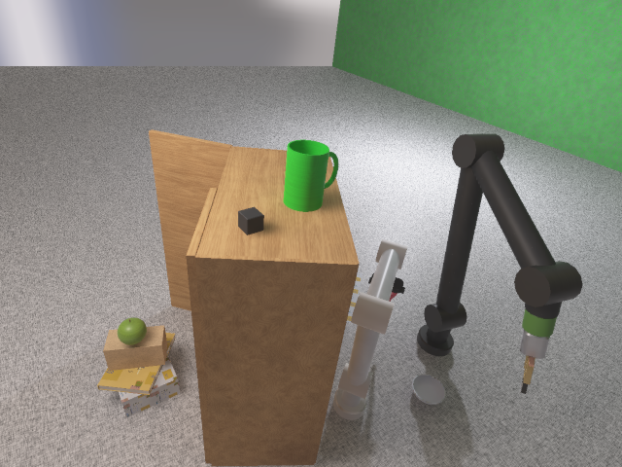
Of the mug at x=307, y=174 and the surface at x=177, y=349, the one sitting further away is the surface at x=177, y=349.
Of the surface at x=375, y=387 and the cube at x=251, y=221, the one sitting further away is the surface at x=375, y=387.
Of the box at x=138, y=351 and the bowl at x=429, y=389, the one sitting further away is the bowl.
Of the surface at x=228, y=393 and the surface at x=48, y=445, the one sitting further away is the surface at x=48, y=445.
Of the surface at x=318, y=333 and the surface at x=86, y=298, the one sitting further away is the surface at x=86, y=298.
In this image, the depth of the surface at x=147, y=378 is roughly 0.980 m.
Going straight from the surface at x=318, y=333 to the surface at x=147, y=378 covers 0.573 m.
